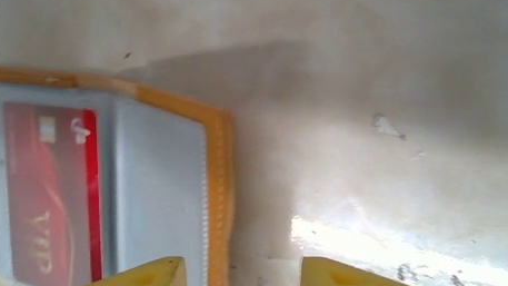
[request] Is the red card seen at (52,192) located at the right of the gripper, in this picture? (yes/no)
[reply] no
[request] how far forward along the gripper's pointing direction is the red card seen at (52,192) relative to the finger tips
Report lengths in mm.
[reply] 88 mm
